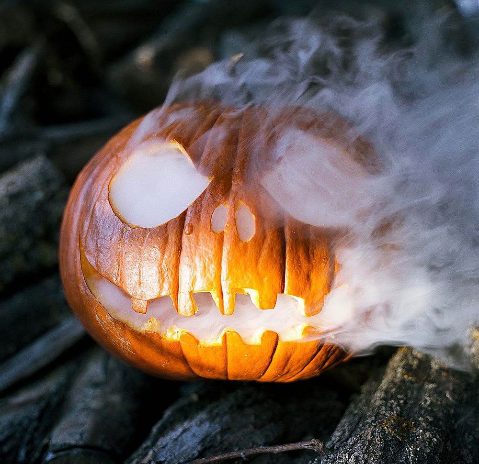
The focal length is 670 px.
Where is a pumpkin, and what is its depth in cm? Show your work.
Position in the image: (203, 247)
Edge pixels: (160, 108), (246, 379)
Apparent span = √((246 − 160)² + (379 − 108)²) = 284 px
Physical span ≈ 24.0 cm
Depth = focal length × physical span ÷ apparent span = 670 × 24.0 ÷ 284 = 56.6 cm
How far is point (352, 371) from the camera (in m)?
0.666
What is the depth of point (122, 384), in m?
0.685
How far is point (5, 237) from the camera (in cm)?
76.8
